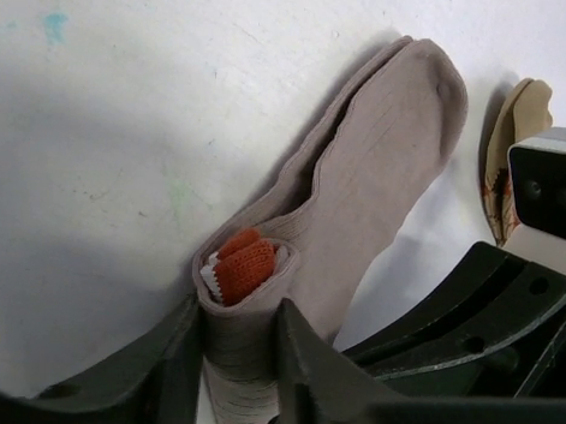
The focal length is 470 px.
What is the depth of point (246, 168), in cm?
16.2
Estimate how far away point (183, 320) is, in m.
0.119
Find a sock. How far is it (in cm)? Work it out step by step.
Pixel: (337, 205)
Endpoints: (211, 397), (417, 40)
Size in the image = sqrt((417 - 211)^2 + (397 - 40)^2) = 412 px
True size: about 16.4 cm
Depth = focal length * true size / size in the image = 470 * 16.4 / 412 = 18.7 cm
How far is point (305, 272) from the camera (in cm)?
18.7
